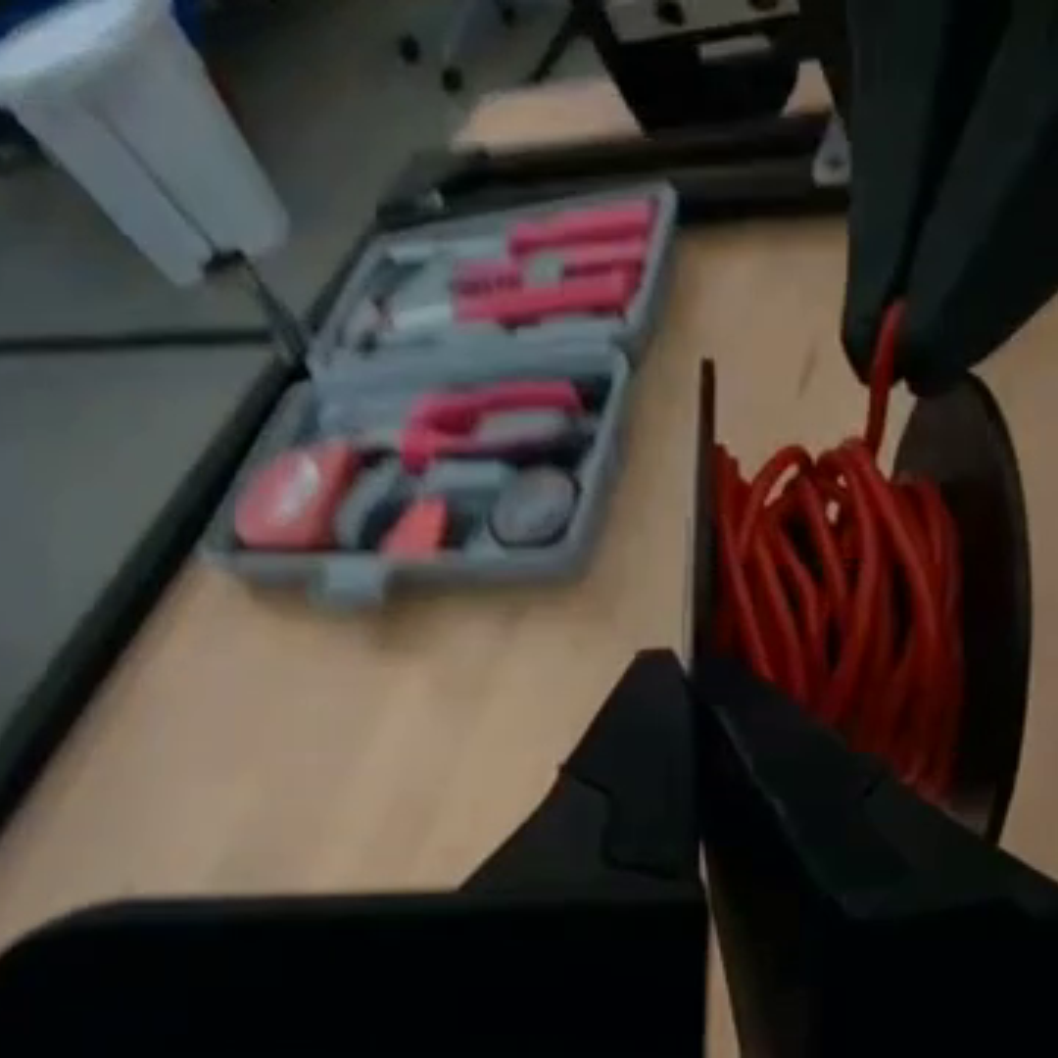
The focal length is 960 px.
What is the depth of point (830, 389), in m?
0.420
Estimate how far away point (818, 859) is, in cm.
6.4
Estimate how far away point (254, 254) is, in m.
2.499
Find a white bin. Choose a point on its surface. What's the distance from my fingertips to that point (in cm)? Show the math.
Where the fingertips would meet: pixel (706, 703), depth ≈ 11.0 cm
White bin: pixel (92, 72), depth ≈ 204.9 cm
Forward = object depth - fingertip depth = 204.9 - 11.0 = 193.9 cm
Right of the fingertips ≈ -115.2 cm
Down from the fingertips ≈ -103.0 cm
Distance = sqrt(forward^2 + right^2 + down^2) = sqrt(193.9^2 + (-115.2)^2 + (-103.0)^2) = 247.9 cm
